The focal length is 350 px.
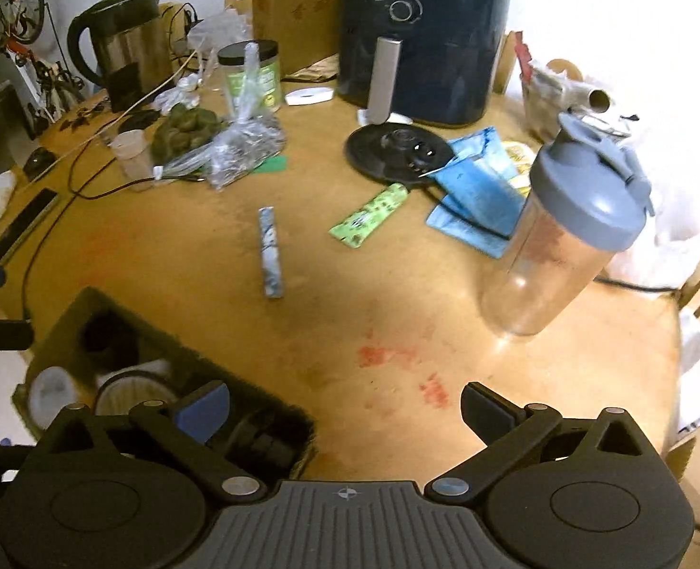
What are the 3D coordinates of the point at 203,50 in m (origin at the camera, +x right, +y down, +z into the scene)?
(-0.295, -0.480, 0.573)

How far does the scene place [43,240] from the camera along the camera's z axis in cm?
37.5

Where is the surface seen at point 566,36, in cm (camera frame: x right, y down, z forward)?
(42.0, -49.0, 47.6)

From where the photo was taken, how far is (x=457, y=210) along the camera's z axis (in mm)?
391

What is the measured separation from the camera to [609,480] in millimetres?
49

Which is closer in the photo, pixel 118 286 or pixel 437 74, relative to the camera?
pixel 118 286

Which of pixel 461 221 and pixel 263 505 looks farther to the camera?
pixel 461 221

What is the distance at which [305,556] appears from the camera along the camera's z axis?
4.0 cm

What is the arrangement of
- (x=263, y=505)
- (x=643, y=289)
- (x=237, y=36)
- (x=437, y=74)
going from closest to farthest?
(x=263, y=505) → (x=643, y=289) → (x=437, y=74) → (x=237, y=36)

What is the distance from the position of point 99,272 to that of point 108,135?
351 millimetres

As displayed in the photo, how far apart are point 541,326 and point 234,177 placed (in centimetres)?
38.3

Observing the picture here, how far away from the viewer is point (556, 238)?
0.205 meters

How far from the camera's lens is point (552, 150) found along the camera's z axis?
0.192 metres

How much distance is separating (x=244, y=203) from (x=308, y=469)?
298 mm

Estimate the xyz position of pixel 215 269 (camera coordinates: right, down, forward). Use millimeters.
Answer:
(-136, -16, 345)

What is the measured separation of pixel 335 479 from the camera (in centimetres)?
24.0

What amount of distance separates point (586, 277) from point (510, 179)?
0.208m

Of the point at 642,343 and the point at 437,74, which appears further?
the point at 437,74

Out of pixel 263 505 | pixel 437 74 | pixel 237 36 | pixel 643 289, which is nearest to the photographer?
pixel 263 505

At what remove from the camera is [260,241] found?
0.366 meters

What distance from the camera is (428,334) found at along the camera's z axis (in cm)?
31.1

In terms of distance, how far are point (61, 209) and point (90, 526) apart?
57.0cm
